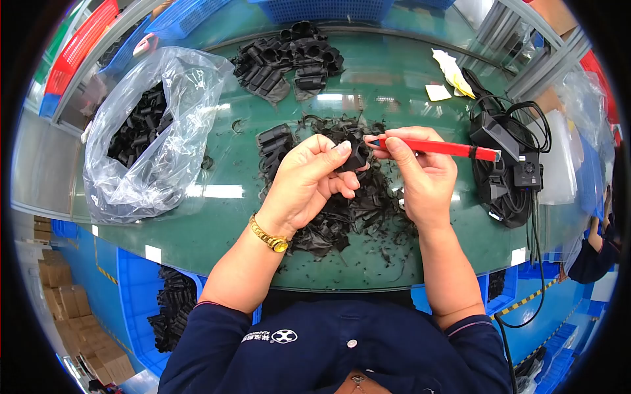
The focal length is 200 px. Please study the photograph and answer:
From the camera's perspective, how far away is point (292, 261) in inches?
12.61

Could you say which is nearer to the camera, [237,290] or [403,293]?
[237,290]

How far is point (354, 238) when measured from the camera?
1.054 feet

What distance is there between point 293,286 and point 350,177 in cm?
21.7

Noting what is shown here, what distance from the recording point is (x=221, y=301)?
249 millimetres

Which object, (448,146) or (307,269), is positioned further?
(307,269)

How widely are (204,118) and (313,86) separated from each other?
0.226 meters

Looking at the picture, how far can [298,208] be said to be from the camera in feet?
0.731

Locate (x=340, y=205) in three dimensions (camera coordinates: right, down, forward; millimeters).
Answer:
(32, 21, 316)

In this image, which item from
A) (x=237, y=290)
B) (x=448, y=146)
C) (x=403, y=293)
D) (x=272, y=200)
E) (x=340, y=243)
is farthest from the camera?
(x=403, y=293)

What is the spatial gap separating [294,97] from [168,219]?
37.3cm

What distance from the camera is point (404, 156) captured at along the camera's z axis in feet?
0.649

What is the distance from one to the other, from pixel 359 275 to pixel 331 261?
0.174 feet

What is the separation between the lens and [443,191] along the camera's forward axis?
0.605 ft

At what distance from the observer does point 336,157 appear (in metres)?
0.217

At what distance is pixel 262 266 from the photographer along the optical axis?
24.7cm

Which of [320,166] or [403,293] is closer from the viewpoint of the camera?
[320,166]

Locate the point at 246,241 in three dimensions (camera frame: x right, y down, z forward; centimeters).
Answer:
(-9.4, 6.4, 23.9)

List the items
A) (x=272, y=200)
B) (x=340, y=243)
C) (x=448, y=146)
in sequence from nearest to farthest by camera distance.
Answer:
(x=448, y=146)
(x=272, y=200)
(x=340, y=243)

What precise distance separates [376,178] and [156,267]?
90.9 centimetres

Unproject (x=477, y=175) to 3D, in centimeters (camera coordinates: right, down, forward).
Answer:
(31.5, -3.2, 31.3)

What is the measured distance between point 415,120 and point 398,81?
18.8cm

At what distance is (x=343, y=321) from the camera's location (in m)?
0.212
